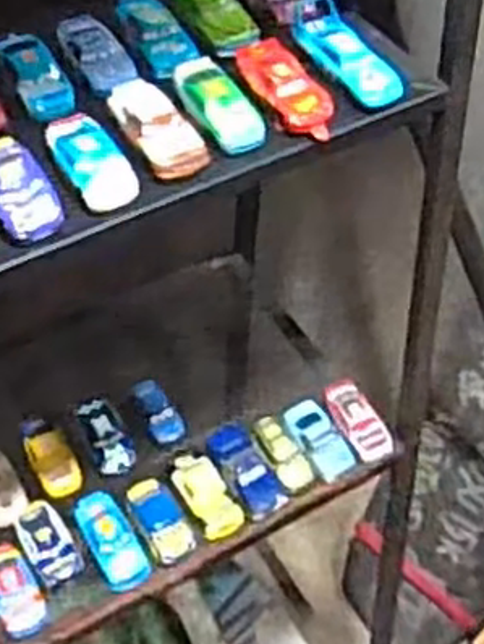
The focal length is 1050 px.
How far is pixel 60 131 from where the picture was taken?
63.4 cm

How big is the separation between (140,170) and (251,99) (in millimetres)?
97

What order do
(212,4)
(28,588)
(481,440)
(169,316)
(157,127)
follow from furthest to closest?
1. (481,440)
2. (169,316)
3. (28,588)
4. (212,4)
5. (157,127)

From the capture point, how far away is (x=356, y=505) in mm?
1626

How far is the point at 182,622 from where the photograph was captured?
123.8cm

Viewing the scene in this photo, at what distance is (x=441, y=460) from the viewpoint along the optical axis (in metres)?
1.523

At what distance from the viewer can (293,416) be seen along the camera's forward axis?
3.147ft

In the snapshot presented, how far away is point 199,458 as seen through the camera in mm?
942

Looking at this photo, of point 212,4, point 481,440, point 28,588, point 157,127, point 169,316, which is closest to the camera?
point 157,127

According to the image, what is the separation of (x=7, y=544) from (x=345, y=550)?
0.822 m

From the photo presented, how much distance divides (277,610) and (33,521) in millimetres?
498

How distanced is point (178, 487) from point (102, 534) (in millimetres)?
78

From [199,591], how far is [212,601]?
0.019m

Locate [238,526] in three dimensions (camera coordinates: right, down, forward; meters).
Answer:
(-0.003, 0.169, 0.917)

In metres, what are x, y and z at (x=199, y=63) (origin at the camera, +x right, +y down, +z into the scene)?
(-0.028, -0.171, 0.682)

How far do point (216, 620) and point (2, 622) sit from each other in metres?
0.437

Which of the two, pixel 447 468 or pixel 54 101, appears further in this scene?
pixel 447 468

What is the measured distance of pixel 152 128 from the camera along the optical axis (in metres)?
0.640

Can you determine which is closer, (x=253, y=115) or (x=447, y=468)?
(x=253, y=115)

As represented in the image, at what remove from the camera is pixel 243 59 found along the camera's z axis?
68.5 cm

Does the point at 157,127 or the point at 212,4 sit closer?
the point at 157,127

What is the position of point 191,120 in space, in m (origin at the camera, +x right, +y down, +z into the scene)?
(-0.031, -0.126, 0.650)

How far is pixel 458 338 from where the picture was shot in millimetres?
1463
